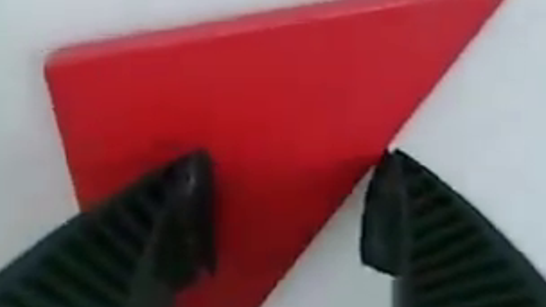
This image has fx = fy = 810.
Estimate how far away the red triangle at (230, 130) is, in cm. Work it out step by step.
Actual span: about 4.2 cm
Edge pixels: (117, 40), (333, 212)
Span in the image = sqrt((333 - 117)^2 + (212 - 40)^2) = 276 px
Depth = focal length * actual span / span in the image = 810 * 4.2 / 276 = 12.3 cm
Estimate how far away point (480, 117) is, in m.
0.116
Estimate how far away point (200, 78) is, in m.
0.118
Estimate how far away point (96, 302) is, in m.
0.094
